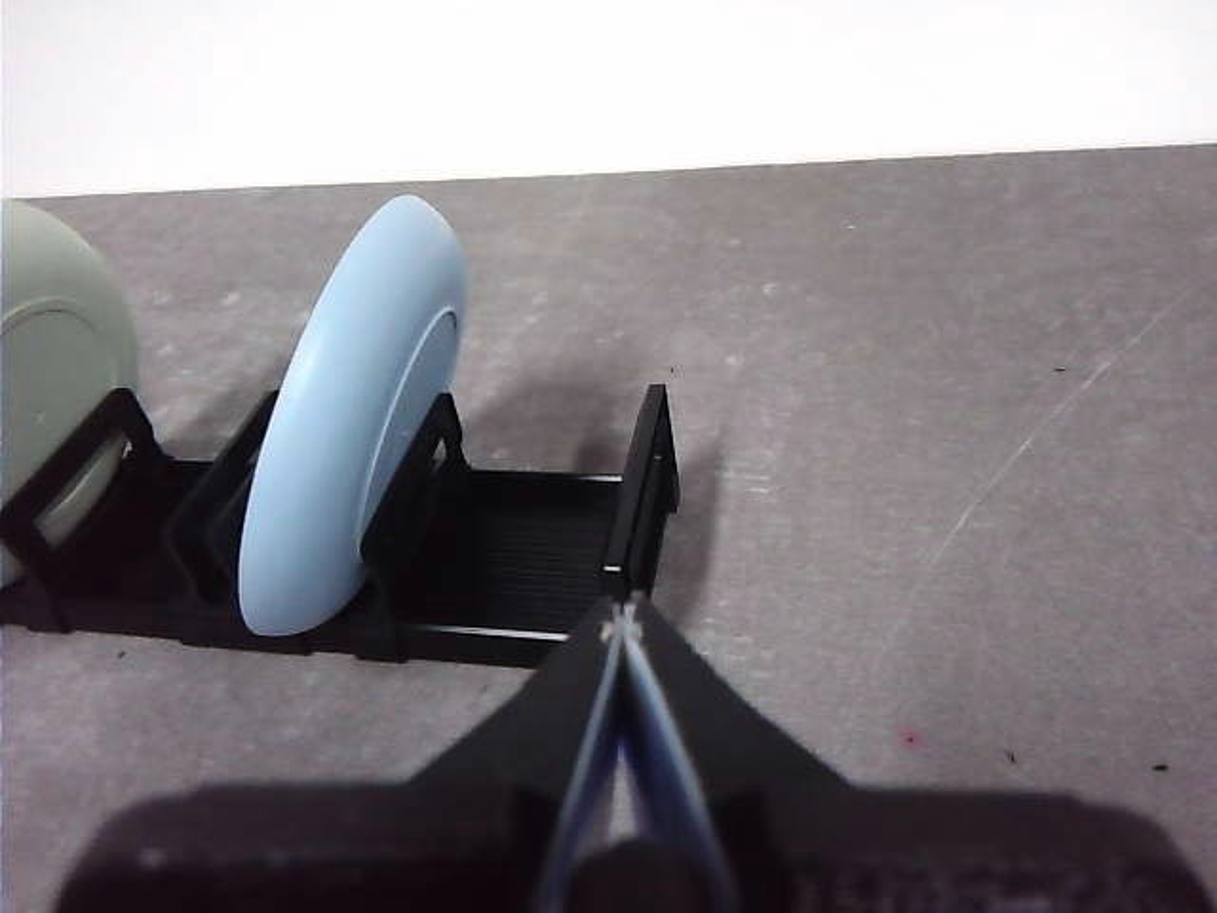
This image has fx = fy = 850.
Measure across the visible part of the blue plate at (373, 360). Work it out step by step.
Physical size ~ 17.9 cm
Edges: (254, 632), (439, 216)
Size in the image = sqrt((439 - 254)**2 + (632 - 216)**2) = 455 px
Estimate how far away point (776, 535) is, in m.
0.432
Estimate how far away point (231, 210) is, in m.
0.806
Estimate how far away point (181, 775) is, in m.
0.375
